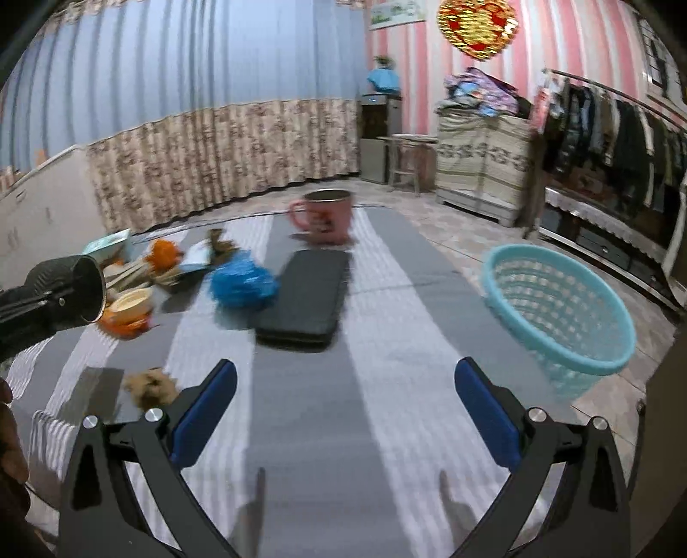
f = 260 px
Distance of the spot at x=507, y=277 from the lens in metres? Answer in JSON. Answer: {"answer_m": 0.362}
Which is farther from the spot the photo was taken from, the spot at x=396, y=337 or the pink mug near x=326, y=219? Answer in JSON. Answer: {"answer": "pink mug near x=326, y=219"}
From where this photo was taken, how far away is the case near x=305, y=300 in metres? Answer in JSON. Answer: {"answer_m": 0.254}
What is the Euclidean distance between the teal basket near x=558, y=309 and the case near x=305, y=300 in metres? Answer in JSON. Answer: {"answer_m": 0.409}
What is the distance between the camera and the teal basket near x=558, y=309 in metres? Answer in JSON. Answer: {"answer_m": 0.338}
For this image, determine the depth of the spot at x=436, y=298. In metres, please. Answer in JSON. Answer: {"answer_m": 0.276}
